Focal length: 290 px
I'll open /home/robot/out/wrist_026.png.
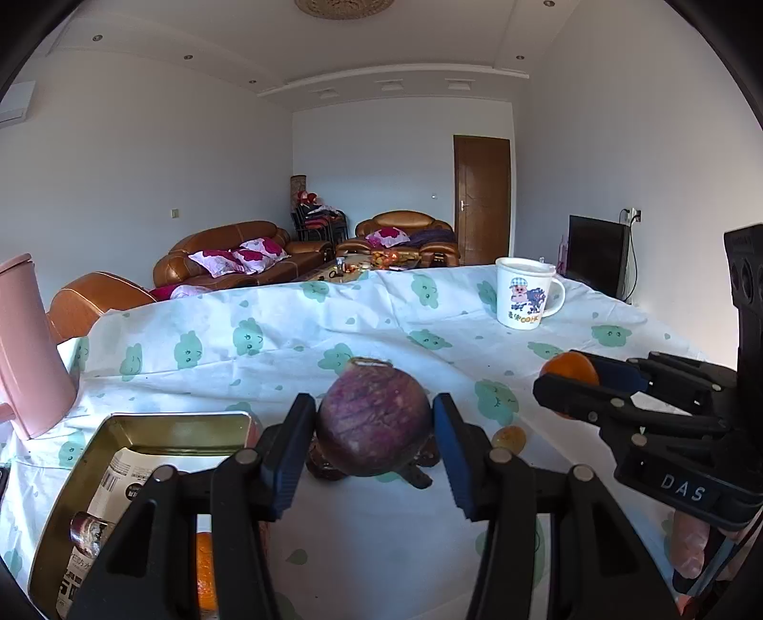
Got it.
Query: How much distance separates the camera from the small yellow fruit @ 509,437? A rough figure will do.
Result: 19 cm
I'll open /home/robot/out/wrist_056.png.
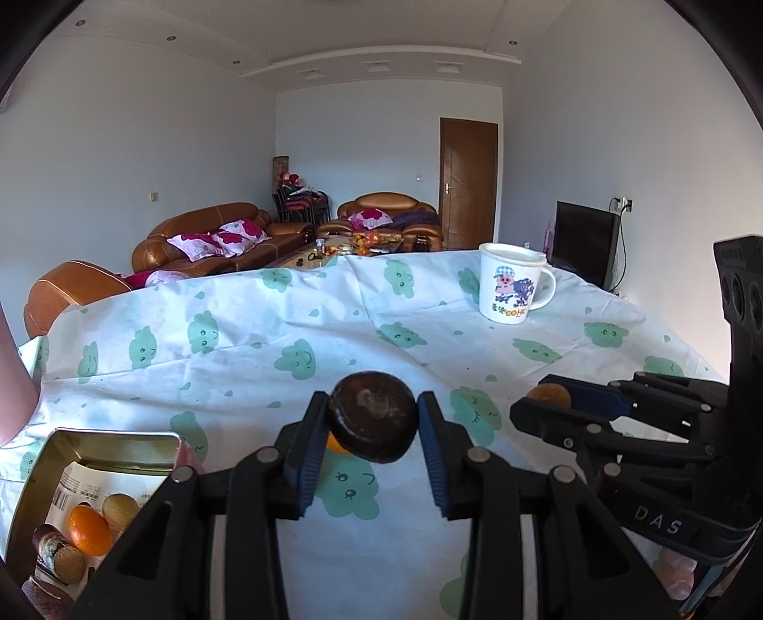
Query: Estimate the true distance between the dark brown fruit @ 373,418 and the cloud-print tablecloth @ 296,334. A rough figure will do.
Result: 25 cm
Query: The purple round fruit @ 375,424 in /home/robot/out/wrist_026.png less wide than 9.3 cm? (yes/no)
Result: Yes
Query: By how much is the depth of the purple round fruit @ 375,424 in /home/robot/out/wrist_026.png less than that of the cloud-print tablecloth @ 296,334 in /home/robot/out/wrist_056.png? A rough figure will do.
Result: 24 cm
